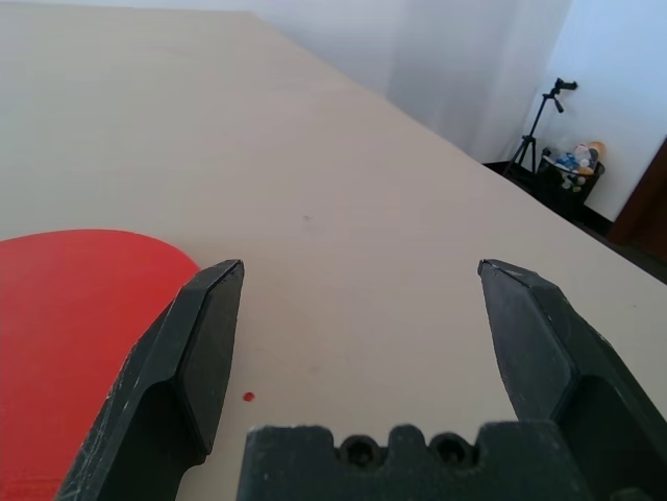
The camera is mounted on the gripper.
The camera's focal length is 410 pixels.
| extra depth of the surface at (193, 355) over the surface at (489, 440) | 21 millimeters |
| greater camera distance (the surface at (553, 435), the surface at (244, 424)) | the surface at (244, 424) |
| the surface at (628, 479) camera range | 67 millimeters |
